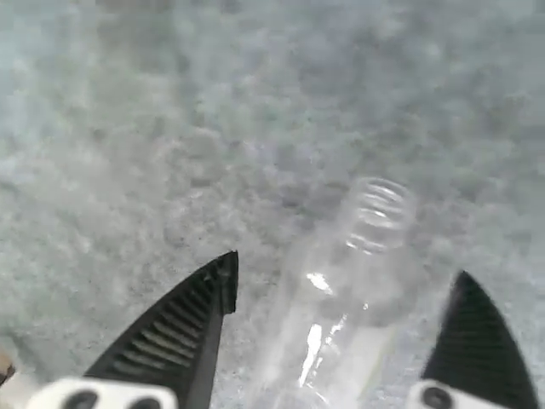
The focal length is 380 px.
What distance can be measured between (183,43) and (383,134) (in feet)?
0.214

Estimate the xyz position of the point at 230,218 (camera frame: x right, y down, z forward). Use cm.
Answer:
(-1.8, 0.5, 13.8)

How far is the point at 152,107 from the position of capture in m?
0.122

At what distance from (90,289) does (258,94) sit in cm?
11.1

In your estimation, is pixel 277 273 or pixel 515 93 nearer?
pixel 515 93

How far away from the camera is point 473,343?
8.9 cm

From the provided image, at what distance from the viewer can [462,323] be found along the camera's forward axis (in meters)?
0.096

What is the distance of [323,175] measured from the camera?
0.126 metres

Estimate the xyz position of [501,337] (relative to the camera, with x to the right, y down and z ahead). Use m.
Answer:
(0.052, 0.031, 0.091)

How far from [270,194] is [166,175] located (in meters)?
0.037

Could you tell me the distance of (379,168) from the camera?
123mm

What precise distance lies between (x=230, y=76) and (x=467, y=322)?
94 mm

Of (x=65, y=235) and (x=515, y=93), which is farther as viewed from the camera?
(x=65, y=235)

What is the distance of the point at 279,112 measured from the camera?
11.8 cm

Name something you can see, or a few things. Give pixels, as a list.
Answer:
- uncapped clear bottle [358, 256]

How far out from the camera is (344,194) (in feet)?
0.422

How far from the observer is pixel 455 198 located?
0.124m
